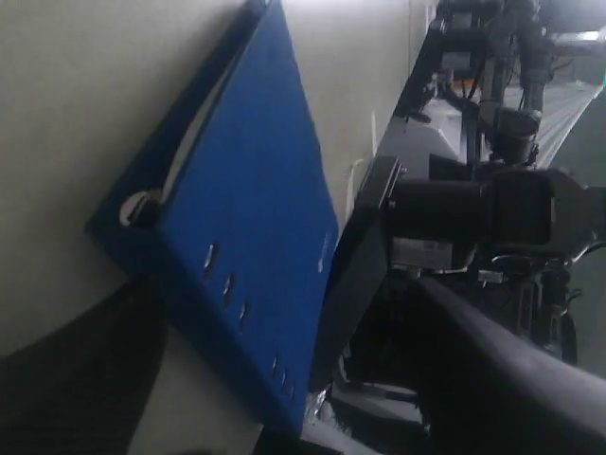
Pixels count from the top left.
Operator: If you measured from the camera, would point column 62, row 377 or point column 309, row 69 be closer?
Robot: point column 62, row 377
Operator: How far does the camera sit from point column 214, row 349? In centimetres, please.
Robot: approximately 17.8 centimetres
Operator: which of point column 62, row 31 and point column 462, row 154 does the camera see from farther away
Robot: point column 462, row 154
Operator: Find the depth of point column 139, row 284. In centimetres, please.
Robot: approximately 10.5 centimetres
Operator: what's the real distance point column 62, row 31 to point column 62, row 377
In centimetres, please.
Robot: approximately 9.3 centimetres
